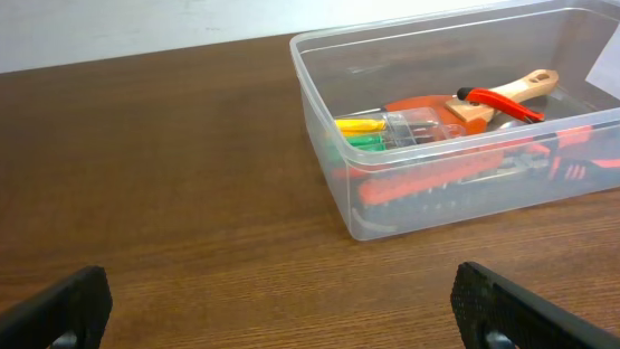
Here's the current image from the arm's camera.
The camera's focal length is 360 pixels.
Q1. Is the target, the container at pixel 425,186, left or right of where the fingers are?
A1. Right

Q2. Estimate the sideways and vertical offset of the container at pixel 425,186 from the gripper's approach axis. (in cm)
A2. 9.2 cm right, then 4.9 cm down

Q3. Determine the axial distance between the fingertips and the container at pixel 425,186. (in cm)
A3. 13.2 cm

